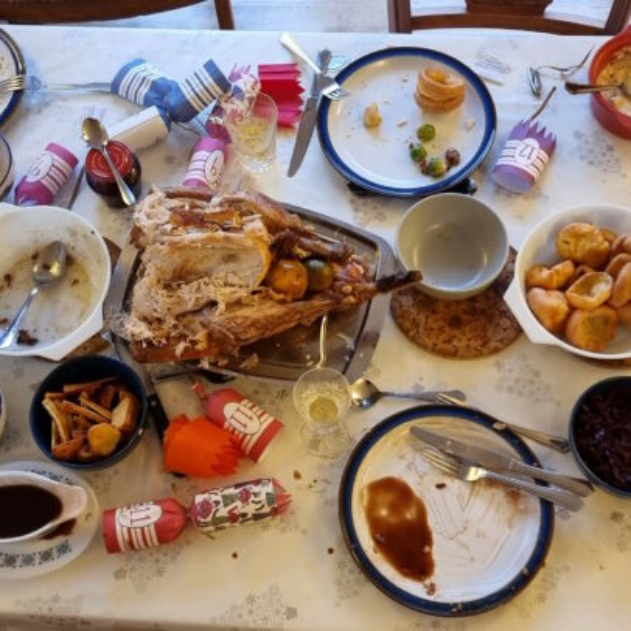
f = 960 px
1. What's the range from the camera to the knife near column 498, row 460? No need to be exact.
116 cm
2. Tell me the distance between the camera and the carved turkey meat. No need to be exact.
118 cm
3. Camera distance of the dirty plate with food remains near column 442, row 516? No need to be exact.
116 cm
4. Where along the depth axis is the white ceramic bowl near column 619, row 226, counting from the camera? No need to be exact.
125 cm
